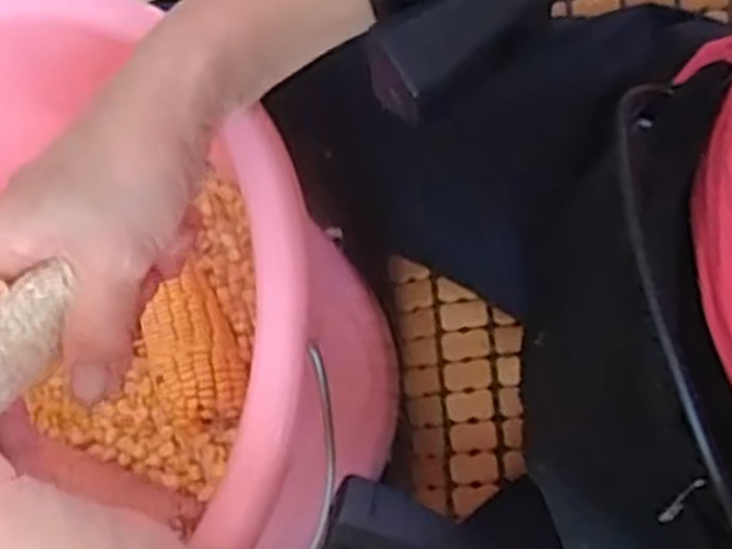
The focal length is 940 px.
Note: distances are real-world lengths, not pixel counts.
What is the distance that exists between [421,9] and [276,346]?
127mm

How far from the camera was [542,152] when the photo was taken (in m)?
0.462

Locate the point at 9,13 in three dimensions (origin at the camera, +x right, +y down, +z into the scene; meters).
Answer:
(-0.152, -0.111, 0.397)

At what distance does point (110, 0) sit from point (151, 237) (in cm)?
12.8

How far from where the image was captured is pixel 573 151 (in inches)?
17.83

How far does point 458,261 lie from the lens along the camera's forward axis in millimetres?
554

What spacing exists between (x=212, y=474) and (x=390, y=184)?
194mm

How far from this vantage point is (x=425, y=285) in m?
0.585

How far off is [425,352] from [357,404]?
5.9cm

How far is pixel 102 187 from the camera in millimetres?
304

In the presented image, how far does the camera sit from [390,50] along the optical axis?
0.313 m

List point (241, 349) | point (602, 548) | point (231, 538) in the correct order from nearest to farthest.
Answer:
point (231, 538) < point (602, 548) < point (241, 349)

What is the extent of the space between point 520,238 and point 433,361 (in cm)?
12.8

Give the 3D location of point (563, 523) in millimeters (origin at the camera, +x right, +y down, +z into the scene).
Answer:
(80, 102, 384)

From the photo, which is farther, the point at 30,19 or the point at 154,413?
the point at 154,413

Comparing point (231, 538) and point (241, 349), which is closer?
point (231, 538)

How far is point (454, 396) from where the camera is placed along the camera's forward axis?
1.847 ft

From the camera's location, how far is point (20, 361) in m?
0.316

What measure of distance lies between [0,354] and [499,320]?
322 millimetres

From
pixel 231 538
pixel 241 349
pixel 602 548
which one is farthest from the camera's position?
pixel 241 349

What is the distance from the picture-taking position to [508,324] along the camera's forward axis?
56.1cm

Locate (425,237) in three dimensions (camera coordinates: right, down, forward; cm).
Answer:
(3.5, -2.2, 56.0)
